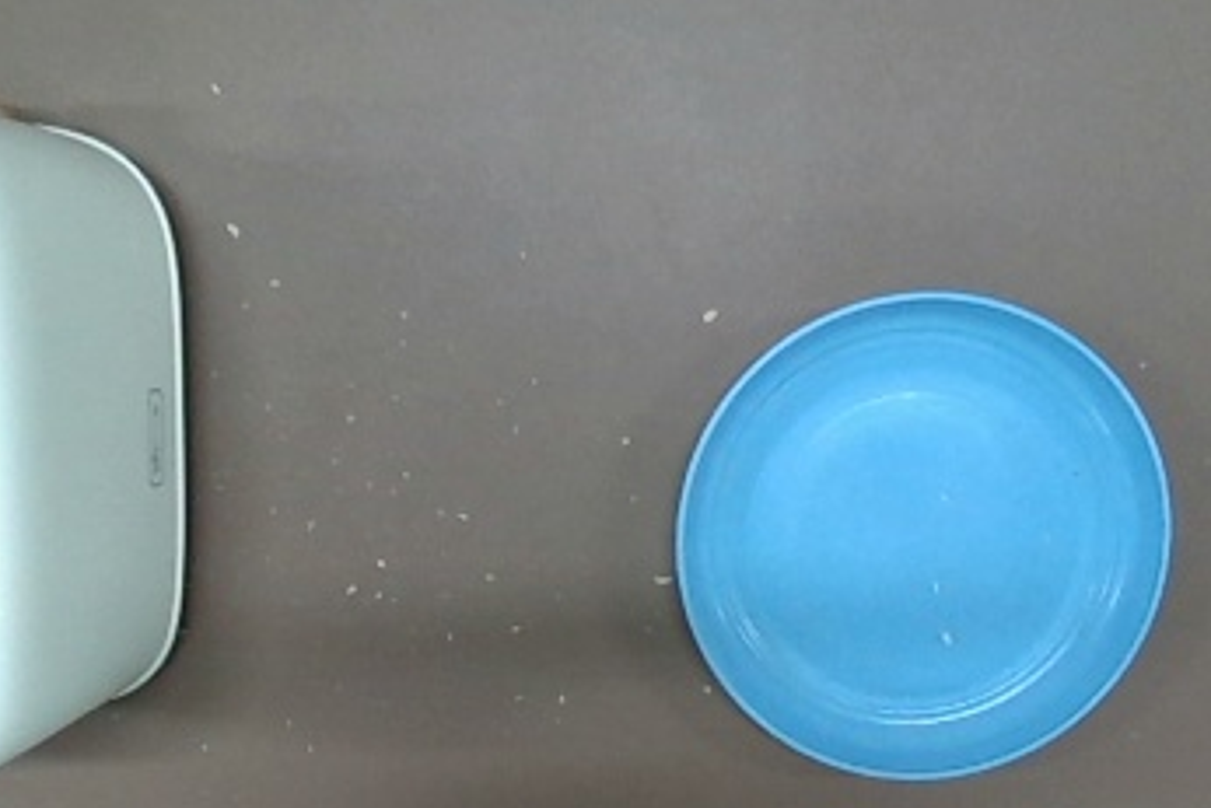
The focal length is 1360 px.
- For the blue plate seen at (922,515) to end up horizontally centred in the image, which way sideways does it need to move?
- left
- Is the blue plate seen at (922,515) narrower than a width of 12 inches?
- yes
